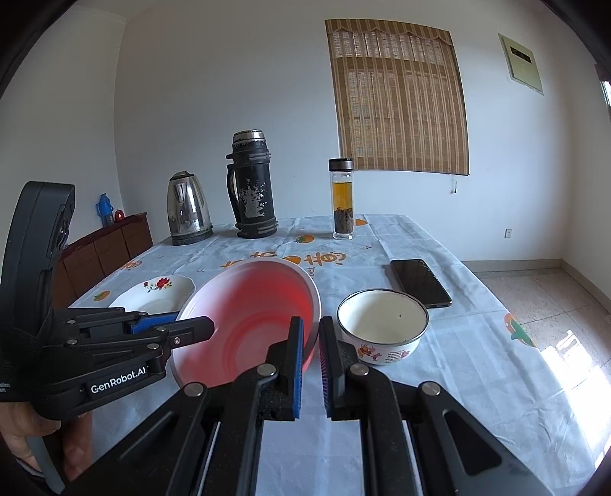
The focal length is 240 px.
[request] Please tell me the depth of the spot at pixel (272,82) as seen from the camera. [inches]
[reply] 60.9 inches
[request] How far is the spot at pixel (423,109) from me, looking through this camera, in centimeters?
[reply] 150.6 centimeters
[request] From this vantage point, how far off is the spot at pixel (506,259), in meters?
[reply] 1.850 meters
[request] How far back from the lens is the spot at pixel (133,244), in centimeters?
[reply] 202.3 centimeters
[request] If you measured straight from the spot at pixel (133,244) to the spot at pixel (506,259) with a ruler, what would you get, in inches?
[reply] 159.0 inches
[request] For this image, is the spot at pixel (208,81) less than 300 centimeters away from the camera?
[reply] yes
